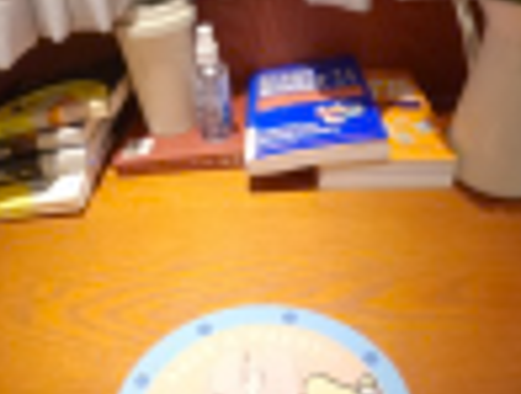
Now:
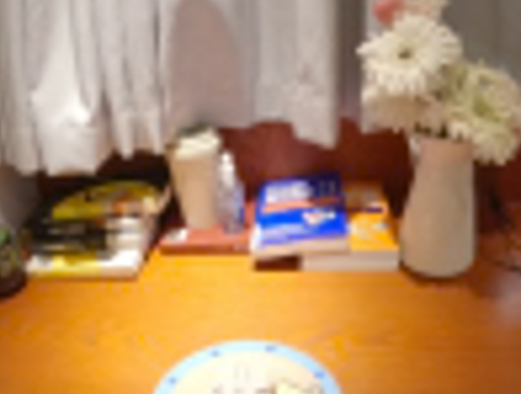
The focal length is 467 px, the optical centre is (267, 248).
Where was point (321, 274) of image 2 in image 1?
[347, 194]
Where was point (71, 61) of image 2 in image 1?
out of view
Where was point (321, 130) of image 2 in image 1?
out of view
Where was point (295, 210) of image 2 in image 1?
[304, 104]
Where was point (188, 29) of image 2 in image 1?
out of view
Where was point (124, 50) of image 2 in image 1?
out of view
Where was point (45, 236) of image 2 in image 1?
out of view
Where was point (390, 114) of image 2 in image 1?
out of view
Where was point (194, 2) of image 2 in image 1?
out of view
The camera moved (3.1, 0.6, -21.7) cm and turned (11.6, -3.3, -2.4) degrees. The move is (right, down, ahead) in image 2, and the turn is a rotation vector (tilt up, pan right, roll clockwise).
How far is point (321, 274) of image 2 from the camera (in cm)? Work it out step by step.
Match in image 1: (347, 194)
Lens distortion: small
Corrected for the turn = (347, 194) rotated by (-11.6, 3.3, 2.4) degrees = (375, 293)
Parallax in x = 375 − 321 = 54 px
Pixels from centre = 375 − 267 = 108 px
Depth = (focal length × move right − pixels from centre × move ahead) / parallax = (467 × 3.1 − 108 × (-21.7)) / 54 = (1447.7 − (-2343.6)) / 54 = 3791.3 / 54 = 70.2 cm
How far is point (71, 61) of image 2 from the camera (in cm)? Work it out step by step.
Match in image 1: out of view, so can't triangulate
Estimated depth ≈ 56.2 cm
